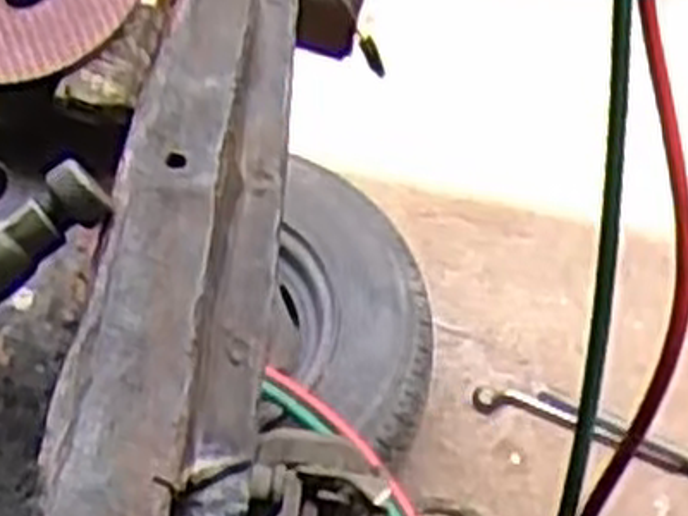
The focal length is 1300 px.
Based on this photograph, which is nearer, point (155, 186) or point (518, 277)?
point (155, 186)

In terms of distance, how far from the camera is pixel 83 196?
330mm

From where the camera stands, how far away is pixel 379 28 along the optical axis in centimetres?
194.5

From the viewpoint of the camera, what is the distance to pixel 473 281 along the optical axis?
63.98 inches

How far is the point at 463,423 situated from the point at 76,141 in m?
1.154

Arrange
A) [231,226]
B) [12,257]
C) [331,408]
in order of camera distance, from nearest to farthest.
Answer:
[12,257], [231,226], [331,408]

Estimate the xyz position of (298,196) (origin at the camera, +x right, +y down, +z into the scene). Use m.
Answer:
(-0.050, -0.067, 1.431)

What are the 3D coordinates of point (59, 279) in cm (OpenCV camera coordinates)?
(-7.9, 0.6, 36.7)

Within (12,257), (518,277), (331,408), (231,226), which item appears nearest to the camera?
(12,257)

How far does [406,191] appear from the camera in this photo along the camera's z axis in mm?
1691

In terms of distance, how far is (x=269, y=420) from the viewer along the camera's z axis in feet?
4.287

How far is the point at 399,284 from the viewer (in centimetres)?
141.8

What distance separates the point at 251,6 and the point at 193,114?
5.5 centimetres

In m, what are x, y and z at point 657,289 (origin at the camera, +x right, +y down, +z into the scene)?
(0.405, 0.041, 1.656)

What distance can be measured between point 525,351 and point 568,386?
6.7 centimetres

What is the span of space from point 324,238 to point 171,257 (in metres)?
1.096

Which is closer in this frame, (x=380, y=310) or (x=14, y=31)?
(x=14, y=31)

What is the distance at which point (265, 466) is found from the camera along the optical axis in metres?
0.861

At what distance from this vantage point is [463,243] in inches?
64.89

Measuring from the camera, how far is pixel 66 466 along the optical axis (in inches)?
11.67

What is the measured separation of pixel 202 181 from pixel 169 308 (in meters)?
0.042

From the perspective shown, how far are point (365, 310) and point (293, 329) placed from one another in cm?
8.1
